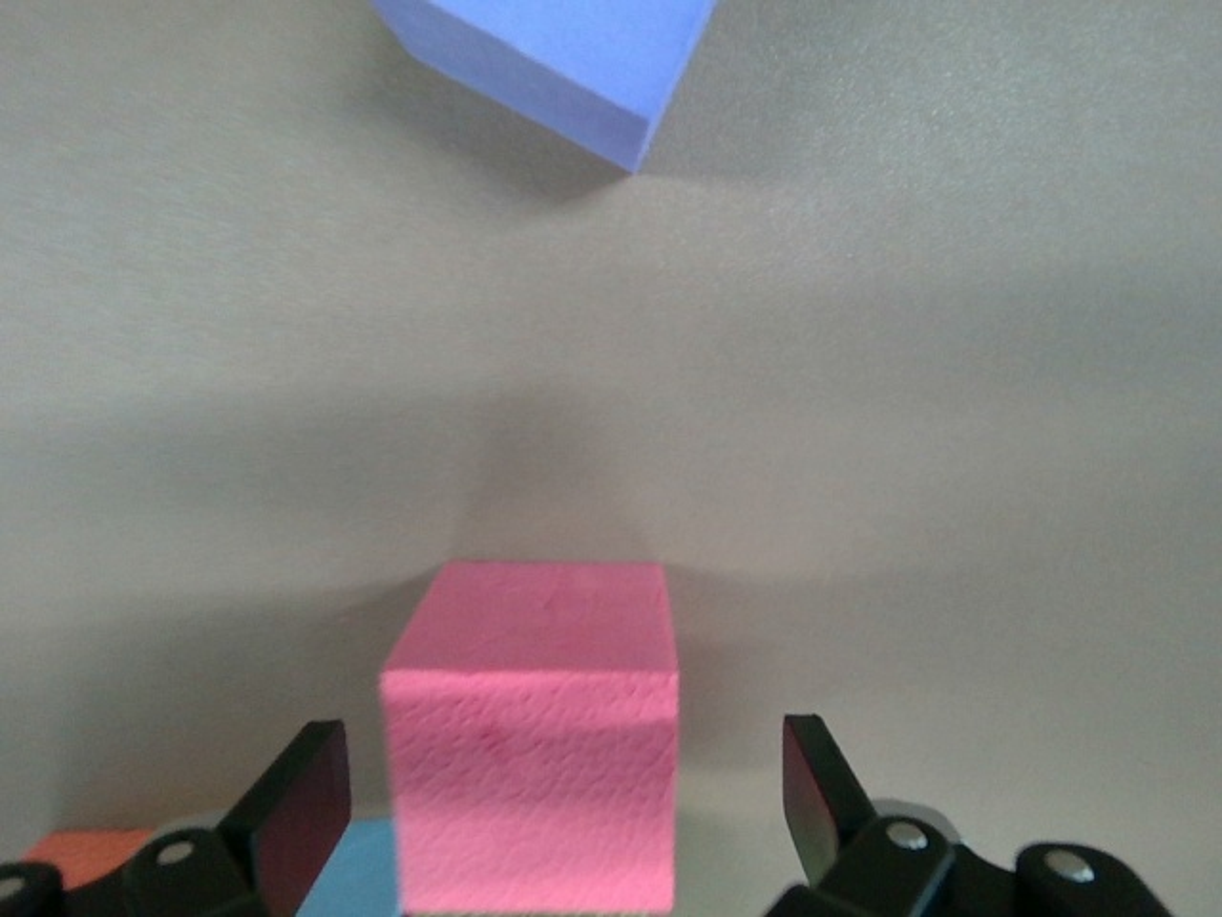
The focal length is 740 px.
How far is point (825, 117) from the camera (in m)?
0.177
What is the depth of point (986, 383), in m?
0.193
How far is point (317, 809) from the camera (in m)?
0.133
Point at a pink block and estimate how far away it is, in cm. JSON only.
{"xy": [531, 673], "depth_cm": 13.9}
